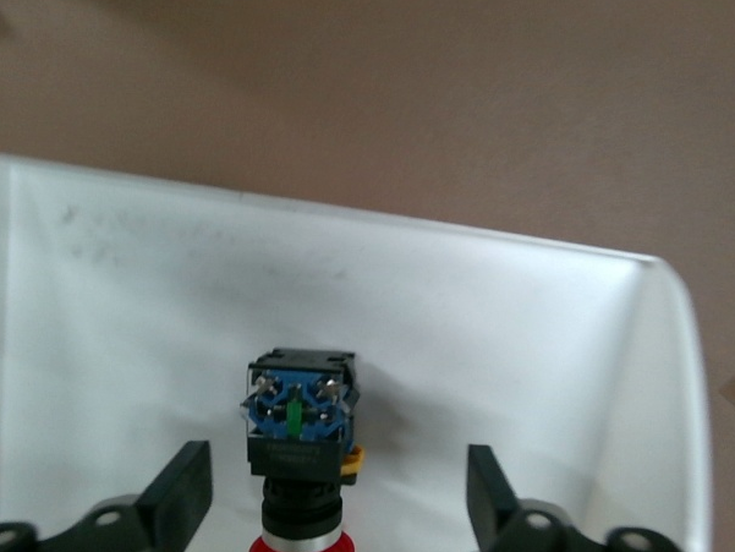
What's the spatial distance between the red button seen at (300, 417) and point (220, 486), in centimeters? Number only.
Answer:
7.6
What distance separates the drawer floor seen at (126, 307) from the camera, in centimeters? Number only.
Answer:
20.4
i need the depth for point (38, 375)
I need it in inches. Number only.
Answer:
7.9
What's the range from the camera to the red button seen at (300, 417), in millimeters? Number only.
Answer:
161
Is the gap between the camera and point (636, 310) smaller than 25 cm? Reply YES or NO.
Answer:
YES
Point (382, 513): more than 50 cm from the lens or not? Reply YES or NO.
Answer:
NO
